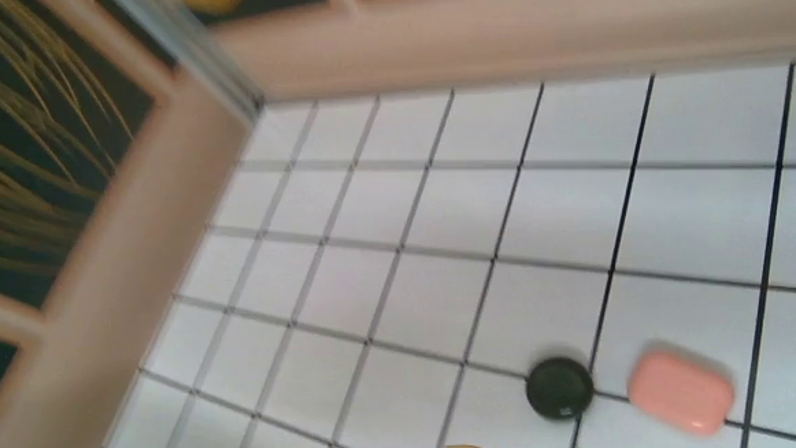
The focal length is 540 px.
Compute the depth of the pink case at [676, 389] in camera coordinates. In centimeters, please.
The pink case at [676, 389] sits about 35.8 cm away.
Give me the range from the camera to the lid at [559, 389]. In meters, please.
About 0.396 m from the camera.
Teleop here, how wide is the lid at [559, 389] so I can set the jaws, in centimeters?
It's about 4.6 cm across.
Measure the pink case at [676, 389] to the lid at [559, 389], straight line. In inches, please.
Roughly 2.9 in.
